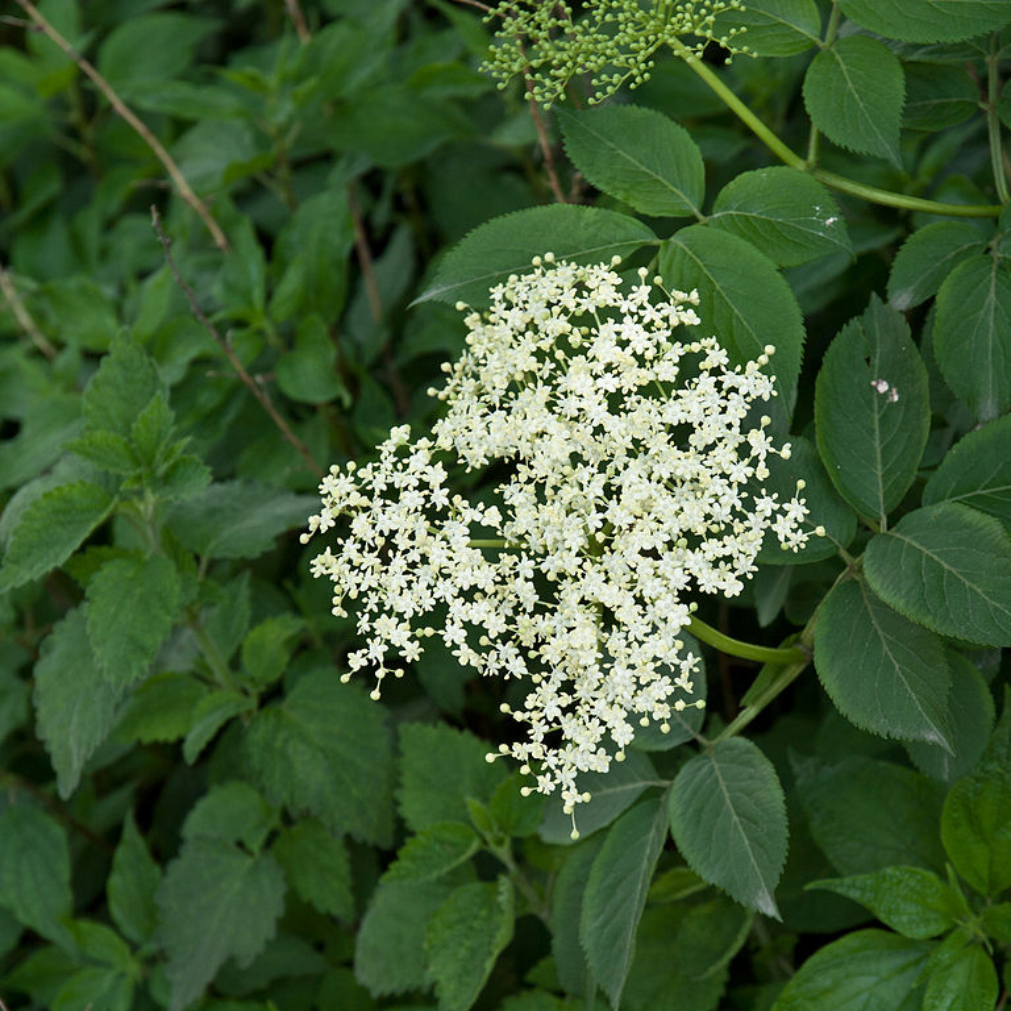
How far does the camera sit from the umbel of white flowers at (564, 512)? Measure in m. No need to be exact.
It's 0.53 m away.

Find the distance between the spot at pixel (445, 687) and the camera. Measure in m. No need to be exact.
The camera is 0.75 m from the spot at pixel (445, 687).

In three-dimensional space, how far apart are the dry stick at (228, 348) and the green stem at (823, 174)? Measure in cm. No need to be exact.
Best guess: 28 cm.

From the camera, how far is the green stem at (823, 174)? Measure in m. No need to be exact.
That's 0.61 m.

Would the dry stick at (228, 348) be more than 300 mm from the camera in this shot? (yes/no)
yes

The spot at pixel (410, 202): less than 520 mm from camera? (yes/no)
no

